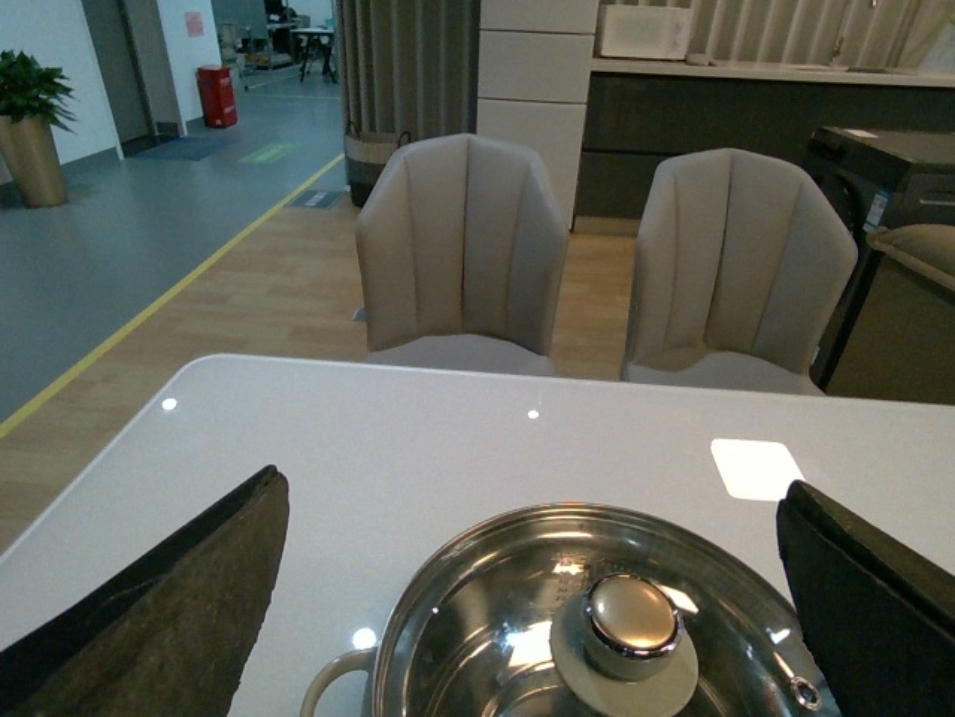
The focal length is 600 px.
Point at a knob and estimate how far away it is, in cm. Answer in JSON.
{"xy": [630, 619], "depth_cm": 26.0}
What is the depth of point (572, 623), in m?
0.285
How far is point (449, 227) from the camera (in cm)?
140.4
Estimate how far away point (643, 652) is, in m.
0.248
